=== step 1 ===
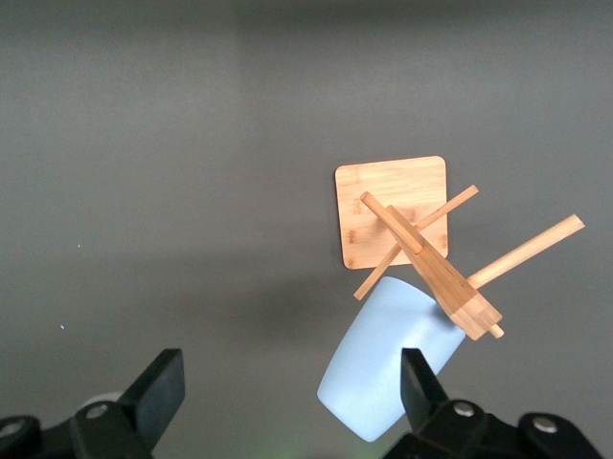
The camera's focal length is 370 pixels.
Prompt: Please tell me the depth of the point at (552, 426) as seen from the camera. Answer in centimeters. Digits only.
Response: 9.4

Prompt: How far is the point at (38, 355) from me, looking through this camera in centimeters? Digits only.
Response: 64.8

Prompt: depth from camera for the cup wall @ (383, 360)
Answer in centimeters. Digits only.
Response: 25.9

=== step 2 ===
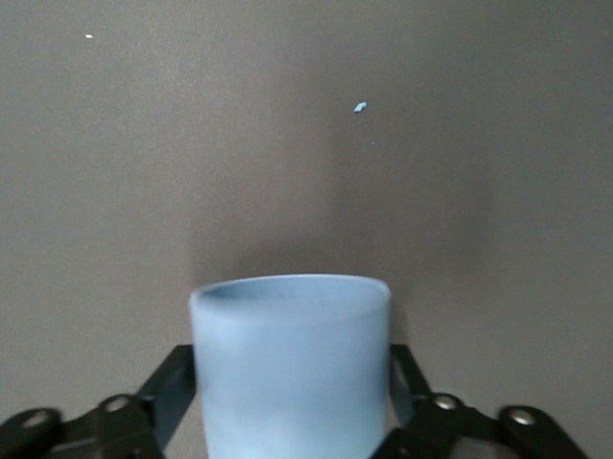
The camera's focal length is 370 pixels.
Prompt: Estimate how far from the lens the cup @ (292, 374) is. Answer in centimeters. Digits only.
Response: 11.3

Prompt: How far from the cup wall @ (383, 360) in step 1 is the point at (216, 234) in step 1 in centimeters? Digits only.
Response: 39.0

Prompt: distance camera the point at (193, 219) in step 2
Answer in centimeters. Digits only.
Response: 19.2

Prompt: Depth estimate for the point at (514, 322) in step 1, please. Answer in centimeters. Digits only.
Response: 60.1

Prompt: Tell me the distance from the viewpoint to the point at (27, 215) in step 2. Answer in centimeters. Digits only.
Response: 19.1

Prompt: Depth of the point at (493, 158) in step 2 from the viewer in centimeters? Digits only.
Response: 19.9

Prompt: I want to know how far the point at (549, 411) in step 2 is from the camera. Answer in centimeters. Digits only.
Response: 18.7

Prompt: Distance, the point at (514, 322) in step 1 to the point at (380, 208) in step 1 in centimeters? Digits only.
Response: 43.0

